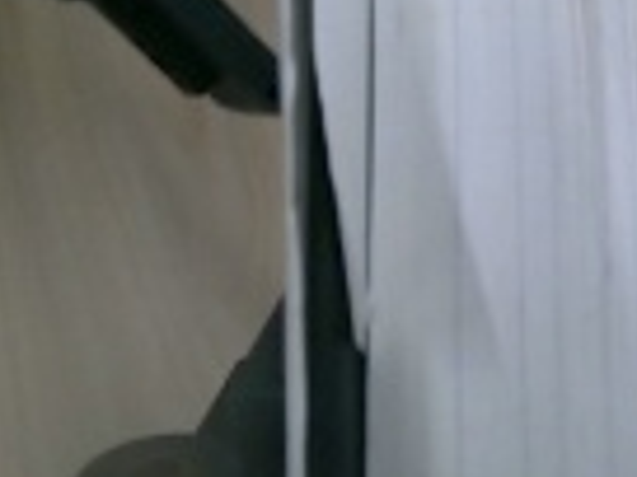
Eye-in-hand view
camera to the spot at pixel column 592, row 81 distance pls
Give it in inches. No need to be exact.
roughly 3 inches
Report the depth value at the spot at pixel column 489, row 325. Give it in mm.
roughly 71 millimetres
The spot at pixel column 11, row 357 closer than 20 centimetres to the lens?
no
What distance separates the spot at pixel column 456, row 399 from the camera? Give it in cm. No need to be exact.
roughly 7 centimetres
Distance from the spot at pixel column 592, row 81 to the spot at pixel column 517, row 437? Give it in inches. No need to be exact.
roughly 1 inch
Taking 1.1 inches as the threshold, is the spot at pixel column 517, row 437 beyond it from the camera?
yes
